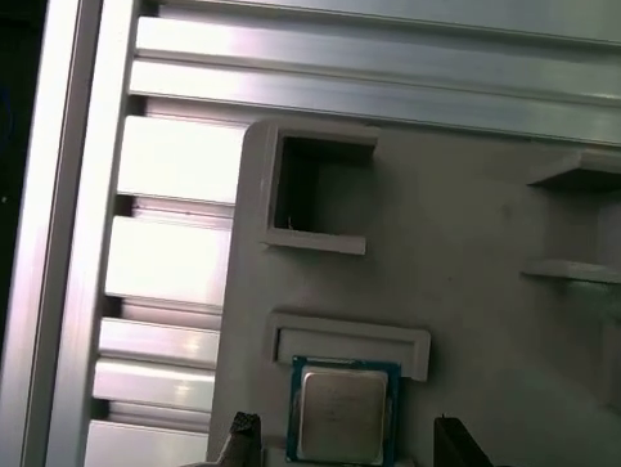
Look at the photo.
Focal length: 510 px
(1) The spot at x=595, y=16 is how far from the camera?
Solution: 196 millimetres
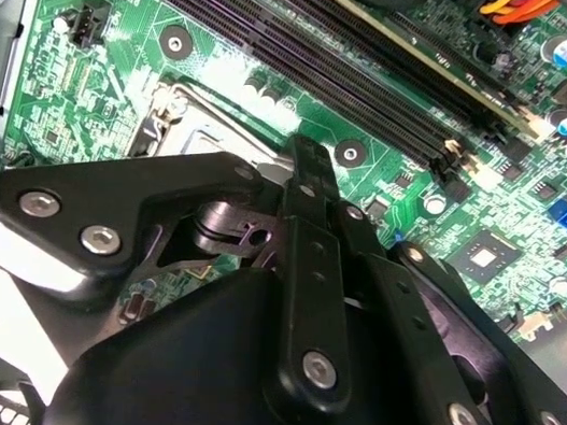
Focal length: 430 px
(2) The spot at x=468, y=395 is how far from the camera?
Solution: 76 millimetres
